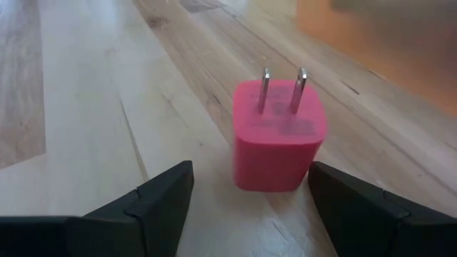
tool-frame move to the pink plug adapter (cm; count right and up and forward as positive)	(0.6, 2.7, -2.3)
